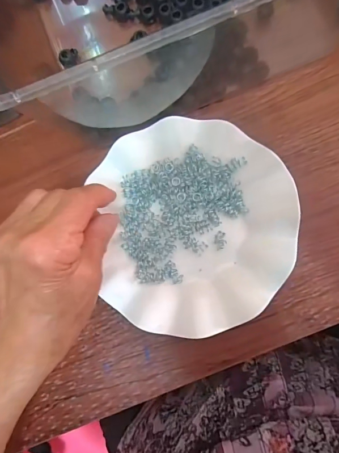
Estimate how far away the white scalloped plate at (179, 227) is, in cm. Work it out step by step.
Opposite edges: (191, 118), (191, 339)
Actual size ≈ 19.3 cm
Size in pixels = 339 − 118 = 221 px
Focal length ≈ 330 px
Depth = focal length × actual size / size in pixels = 330 × 19.3 / 221 = 28.8 cm
